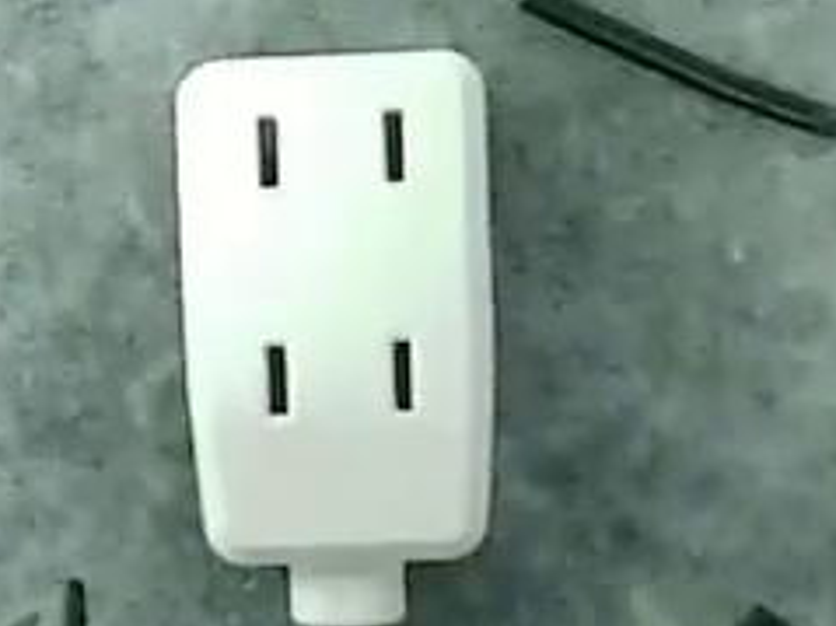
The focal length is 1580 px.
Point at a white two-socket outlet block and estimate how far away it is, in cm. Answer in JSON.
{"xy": [334, 169], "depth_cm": 15.0}
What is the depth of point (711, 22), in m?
0.18
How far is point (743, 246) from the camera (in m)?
0.17
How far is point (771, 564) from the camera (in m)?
0.17
